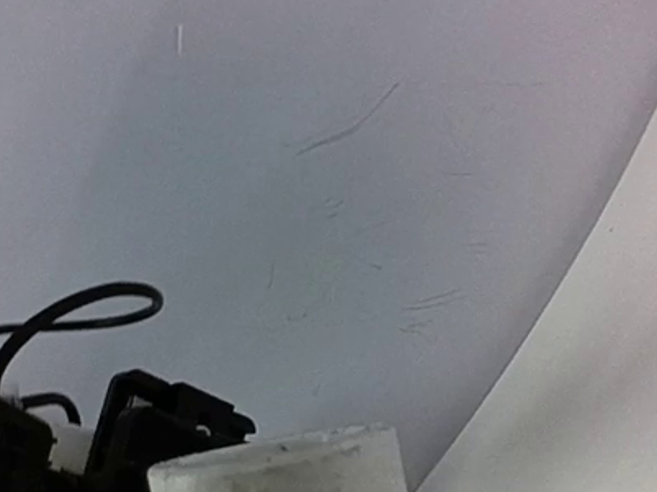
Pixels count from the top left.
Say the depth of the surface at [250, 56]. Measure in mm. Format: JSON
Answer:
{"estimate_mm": 520}
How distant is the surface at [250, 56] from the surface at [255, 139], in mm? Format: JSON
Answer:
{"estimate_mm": 82}
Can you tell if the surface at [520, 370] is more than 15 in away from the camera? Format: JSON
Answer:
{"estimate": true}
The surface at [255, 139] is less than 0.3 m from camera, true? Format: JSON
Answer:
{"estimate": false}
